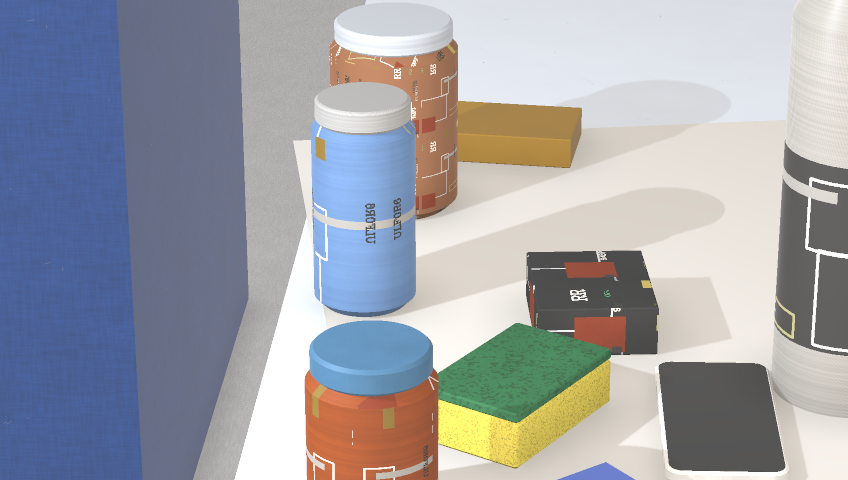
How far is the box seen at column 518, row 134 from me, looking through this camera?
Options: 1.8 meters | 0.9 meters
1.8 meters
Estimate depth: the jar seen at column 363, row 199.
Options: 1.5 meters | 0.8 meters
1.5 meters
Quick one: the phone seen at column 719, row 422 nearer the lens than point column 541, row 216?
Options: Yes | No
Yes
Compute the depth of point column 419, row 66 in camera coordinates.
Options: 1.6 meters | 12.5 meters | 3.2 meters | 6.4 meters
1.6 meters
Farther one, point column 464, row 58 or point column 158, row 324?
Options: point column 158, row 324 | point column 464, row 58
point column 158, row 324
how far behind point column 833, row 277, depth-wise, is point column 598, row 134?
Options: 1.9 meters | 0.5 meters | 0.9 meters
0.5 meters
